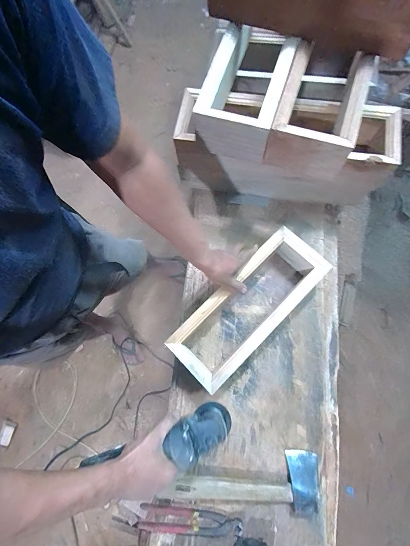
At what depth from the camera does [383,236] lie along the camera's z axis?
65.67 inches

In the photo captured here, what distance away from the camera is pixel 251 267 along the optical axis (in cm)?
65.4

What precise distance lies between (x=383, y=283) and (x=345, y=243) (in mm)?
610

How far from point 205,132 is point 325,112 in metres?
0.310

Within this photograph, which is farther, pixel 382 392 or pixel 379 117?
pixel 382 392

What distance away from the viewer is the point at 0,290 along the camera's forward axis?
276 mm

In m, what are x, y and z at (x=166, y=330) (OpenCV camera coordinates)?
(-0.191, 0.282, 1.350)

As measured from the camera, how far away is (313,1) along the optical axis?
1.628ft

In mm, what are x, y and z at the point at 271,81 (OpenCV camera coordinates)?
(159, -458, 655)

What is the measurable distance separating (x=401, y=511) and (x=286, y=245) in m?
1.614

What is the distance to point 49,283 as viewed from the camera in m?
0.364

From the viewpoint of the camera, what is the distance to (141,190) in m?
0.424

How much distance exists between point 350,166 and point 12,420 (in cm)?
172.7

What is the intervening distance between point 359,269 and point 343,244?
17.9 centimetres

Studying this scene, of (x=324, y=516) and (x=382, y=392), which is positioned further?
(x=382, y=392)

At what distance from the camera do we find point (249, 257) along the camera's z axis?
653mm

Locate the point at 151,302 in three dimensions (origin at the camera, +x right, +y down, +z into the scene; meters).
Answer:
(-0.269, 0.149, 1.375)

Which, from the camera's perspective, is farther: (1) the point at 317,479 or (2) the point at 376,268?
(2) the point at 376,268

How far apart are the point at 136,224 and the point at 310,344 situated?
1015 millimetres

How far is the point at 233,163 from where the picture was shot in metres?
0.651

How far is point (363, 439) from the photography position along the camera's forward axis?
4.489 ft

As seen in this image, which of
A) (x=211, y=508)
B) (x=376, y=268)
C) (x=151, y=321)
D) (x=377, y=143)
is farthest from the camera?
(x=376, y=268)

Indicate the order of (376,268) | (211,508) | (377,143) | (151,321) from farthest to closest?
(376,268), (151,321), (377,143), (211,508)
